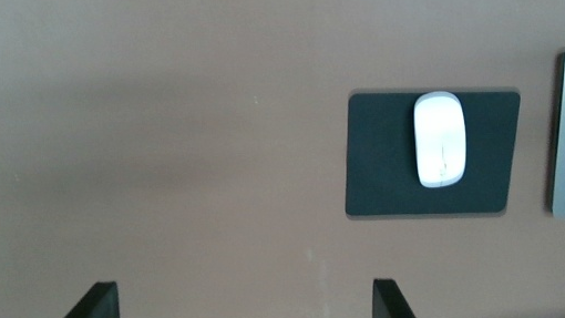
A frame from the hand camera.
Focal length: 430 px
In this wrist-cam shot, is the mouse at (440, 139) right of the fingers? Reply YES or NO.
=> YES
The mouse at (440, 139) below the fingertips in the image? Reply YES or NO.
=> NO
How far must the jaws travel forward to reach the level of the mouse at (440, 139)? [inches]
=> 13.4
